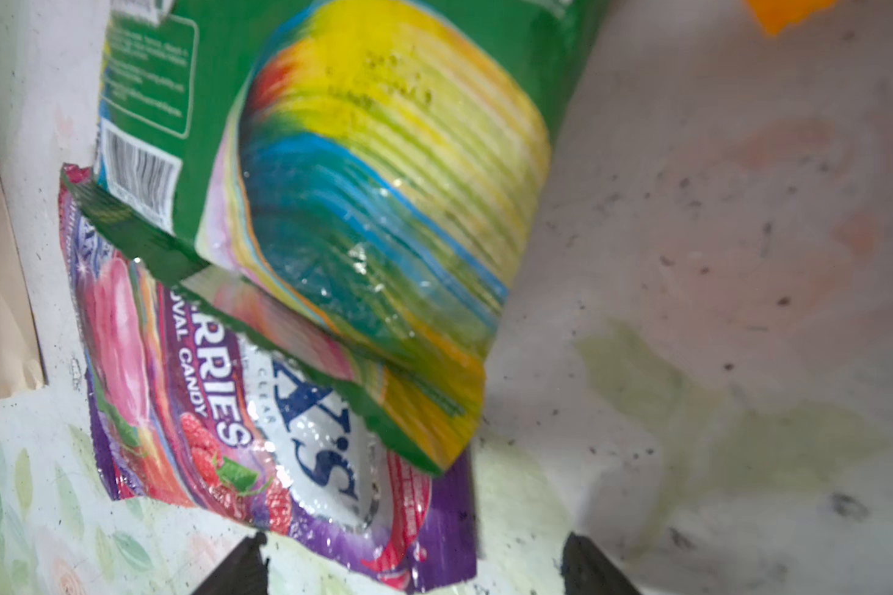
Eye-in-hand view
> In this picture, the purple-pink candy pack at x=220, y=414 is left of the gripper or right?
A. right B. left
B. left
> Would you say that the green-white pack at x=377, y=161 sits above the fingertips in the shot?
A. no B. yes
B. yes
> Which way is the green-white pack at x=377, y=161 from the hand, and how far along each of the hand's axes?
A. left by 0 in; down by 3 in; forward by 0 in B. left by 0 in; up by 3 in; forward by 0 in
B. left by 0 in; up by 3 in; forward by 0 in
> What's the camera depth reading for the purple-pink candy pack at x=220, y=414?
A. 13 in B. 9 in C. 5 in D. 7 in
C. 5 in
